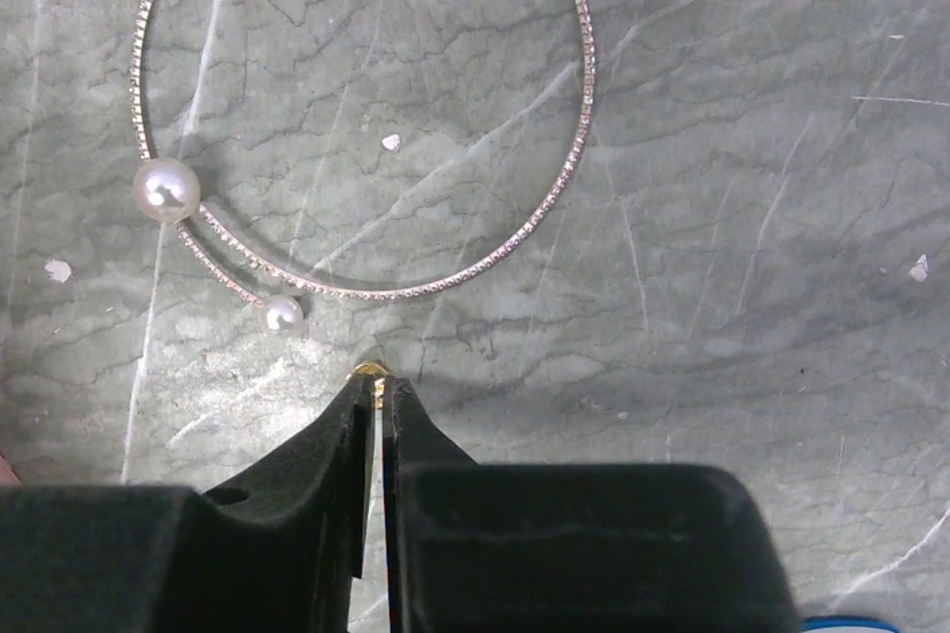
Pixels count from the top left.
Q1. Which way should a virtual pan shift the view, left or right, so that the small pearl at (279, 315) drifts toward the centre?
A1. left

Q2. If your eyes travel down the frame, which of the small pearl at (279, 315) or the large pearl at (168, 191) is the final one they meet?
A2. the small pearl

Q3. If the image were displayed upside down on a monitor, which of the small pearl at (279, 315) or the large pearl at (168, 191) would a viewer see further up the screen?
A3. the small pearl

